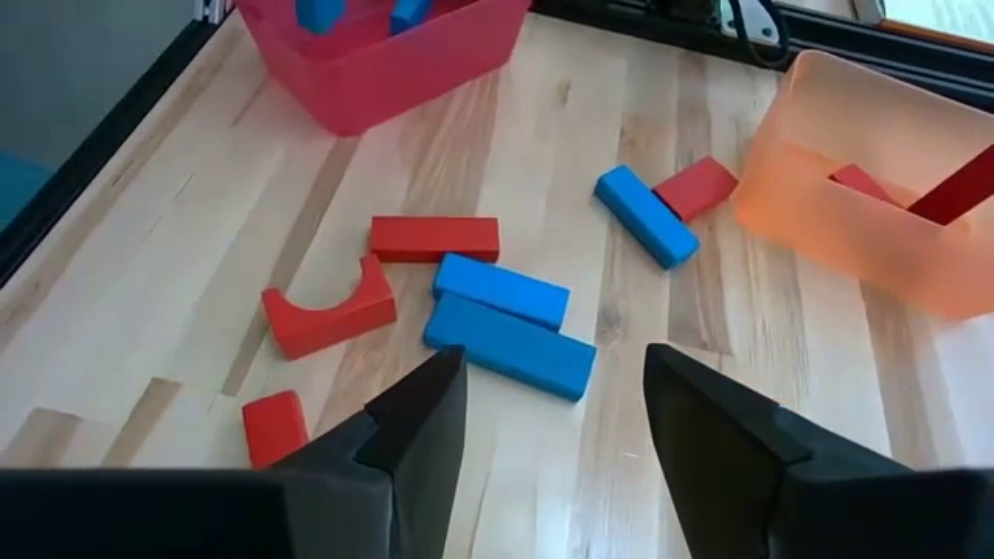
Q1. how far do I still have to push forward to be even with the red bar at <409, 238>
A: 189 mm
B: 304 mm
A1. A: 189 mm

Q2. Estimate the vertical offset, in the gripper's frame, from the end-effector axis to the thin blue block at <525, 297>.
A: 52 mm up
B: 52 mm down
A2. B: 52 mm down

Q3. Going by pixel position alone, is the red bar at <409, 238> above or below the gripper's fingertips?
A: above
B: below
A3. A: above

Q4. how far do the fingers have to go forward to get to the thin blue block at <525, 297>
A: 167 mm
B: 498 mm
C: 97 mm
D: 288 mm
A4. A: 167 mm

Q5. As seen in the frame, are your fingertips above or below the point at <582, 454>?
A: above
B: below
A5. A: above

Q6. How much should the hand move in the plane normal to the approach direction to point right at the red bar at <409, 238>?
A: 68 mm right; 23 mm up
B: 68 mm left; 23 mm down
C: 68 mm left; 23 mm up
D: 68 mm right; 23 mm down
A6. B: 68 mm left; 23 mm down

